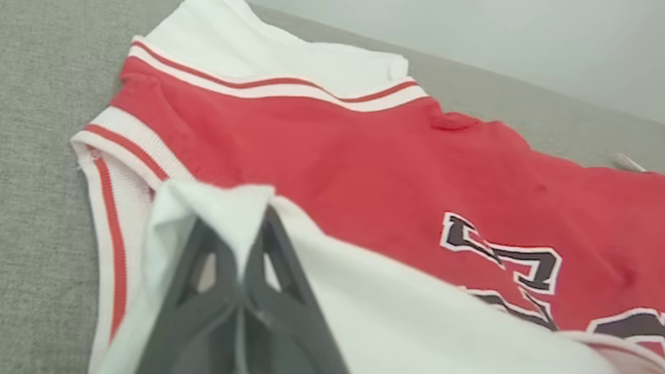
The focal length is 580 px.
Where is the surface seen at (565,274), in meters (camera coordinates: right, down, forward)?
(0.097, 0.037, 0.271)

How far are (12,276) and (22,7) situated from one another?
0.15 metres

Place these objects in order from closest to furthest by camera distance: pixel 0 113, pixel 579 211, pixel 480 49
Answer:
pixel 0 113 < pixel 579 211 < pixel 480 49

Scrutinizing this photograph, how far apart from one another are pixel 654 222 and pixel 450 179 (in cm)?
13.5

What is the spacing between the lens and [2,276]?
14.7 centimetres

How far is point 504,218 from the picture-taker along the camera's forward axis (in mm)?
279

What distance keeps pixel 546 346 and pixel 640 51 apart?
72.6 cm

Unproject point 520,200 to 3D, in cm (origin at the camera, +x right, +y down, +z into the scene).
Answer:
(8.7, 0.6, 29.4)

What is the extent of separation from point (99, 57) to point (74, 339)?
13.7 cm

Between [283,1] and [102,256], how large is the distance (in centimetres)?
45.2

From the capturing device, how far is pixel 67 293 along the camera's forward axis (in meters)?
0.15

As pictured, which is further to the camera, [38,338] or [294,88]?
[294,88]

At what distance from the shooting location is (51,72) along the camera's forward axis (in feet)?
0.70

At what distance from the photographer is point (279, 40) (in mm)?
312

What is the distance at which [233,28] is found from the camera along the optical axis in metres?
0.30

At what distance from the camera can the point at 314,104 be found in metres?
0.27

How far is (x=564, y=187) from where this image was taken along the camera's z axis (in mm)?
329

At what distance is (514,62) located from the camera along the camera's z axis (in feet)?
2.34

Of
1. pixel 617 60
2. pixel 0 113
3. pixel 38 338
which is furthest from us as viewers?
pixel 617 60

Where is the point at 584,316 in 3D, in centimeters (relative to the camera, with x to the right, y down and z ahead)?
(9.8, 5.2, 25.4)

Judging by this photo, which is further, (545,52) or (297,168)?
(545,52)
